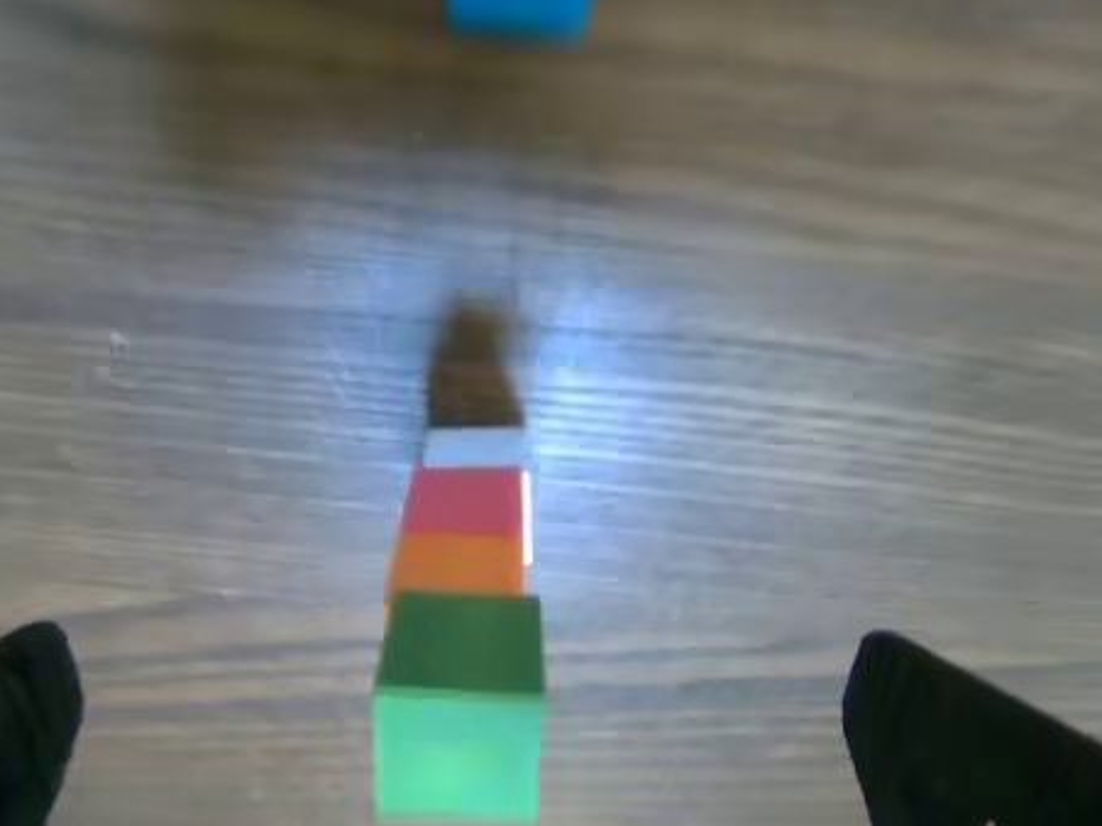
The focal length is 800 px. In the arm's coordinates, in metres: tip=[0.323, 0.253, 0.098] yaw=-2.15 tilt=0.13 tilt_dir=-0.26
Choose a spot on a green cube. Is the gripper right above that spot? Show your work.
Green cube: pixel (458, 683)
Where the gripper would land: (484, 378)
Offset right in the picture ≈ -0.001 m
Offset up in the picture ≈ -0.020 m
Picture right, in the arm's axes = (cos(yaw), sin(yaw)) = (cos(-2.15), sin(-2.15)) = (-0.547, -0.837)
Picture up, in the arm's axes = (-sin(yaw), cos(yaw)) = (0.837, -0.547)
Move = offset right × picture right + offset up × picture up = -0.001 × (-0.547, -0.837) + (-0.020) × (0.837, -0.547) = (-0.016, 0.012) m
Goal = tip + move = (0.323, 0.253) + (-0.016, 0.012) = (0.307, 0.265) m
Distance to move = √((-0.016)² + 0.012²) = 0.02000 m
Lined up (within 0.02 m)? 0.02000 ≥ 0.02, so no
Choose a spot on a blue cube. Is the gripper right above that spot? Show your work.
Blue cube: pixel (519, 13)
Where the gripper would land: (484, 378)
Offset right in the picture ≈ 0.005 m
Offset up in the picture ≈ 0.082 m
Picture right, in the arm's axes = (cos(yaw), sin(yaw)) = (cos(-2.15), sin(-2.15)) = (-0.547, -0.837)
Picture up, in the arm's axes = (-sin(yaw), cos(yaw)) = (0.837, -0.547)
Move = offset right × picture right + offset up × picture up = 0.005 × (-0.547, -0.837) + 0.082 × (0.837, -0.547) = (0.066, -0.049) m
Goal = tip + move = (0.323, 0.253) + (0.066, -0.049) = (0.389, 0.204) m
Distance to move = √(0.066² + (-0.049)²) = 0.082 m
Lined up (within 0.02 m)? 0.082 ≥ 0.02, so no
